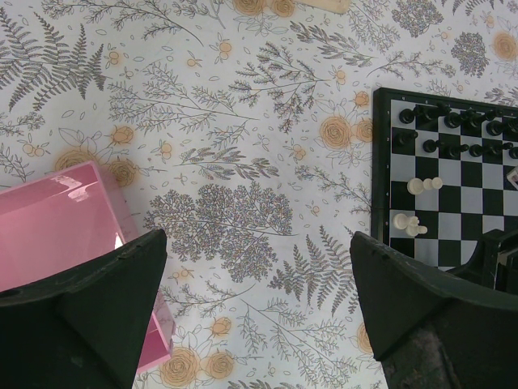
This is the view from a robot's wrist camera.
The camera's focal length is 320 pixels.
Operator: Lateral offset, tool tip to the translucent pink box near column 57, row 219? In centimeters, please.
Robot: 19.4 cm to the left or so.
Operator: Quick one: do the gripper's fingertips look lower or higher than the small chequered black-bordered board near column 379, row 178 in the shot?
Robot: The gripper's fingertips are lower in the shot.
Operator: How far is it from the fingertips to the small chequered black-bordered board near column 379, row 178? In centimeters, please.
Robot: About 25.5 cm.
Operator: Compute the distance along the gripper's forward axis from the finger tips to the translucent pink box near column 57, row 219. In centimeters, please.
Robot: 9.5 cm or so.
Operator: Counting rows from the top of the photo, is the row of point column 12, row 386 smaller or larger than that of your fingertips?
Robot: The row number is larger for point column 12, row 386.
